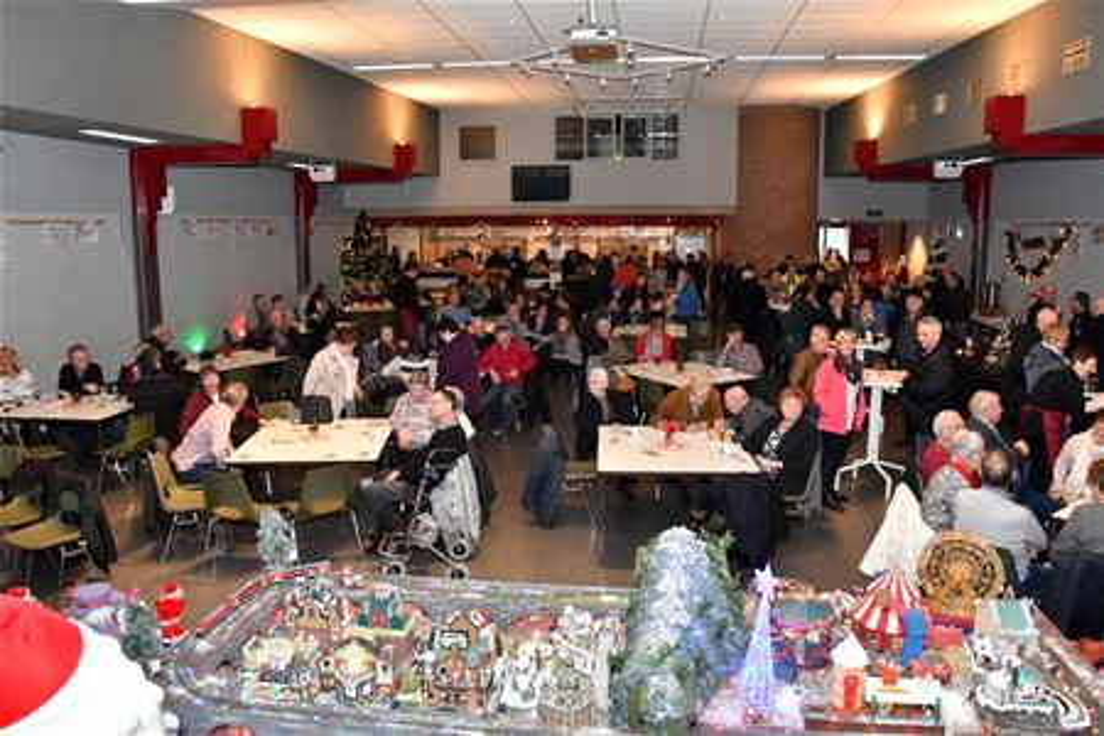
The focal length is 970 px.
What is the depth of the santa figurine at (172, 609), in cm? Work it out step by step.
Edge pixels: (168, 582), (171, 643)
Real size ≈ 27.5 cm
Size in pixels = sqrt((171 - 168)^2 + (643 - 582)^2) = 61 px
Depth = focal length * real size / size in pixels = 970 * 27.5 / 61 = 437.3 cm
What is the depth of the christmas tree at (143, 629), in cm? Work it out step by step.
Edge pixels: (130, 593), (151, 677)
Real size ≈ 36.7 cm
Size in pixels = sqrt((151 - 130)^2 + (677 - 593)^2) = 87 px
Depth = focal length * real size / size in pixels = 970 * 36.7 / 87 = 409.2 cm
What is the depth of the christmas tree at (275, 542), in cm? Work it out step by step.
Edge pixels: (273, 507), (273, 570)
Real size ≈ 32.6 cm
Size in pixels = 570 - 507 = 63 px
Depth = focal length * real size / size in pixels = 970 * 32.6 / 63 = 501.9 cm
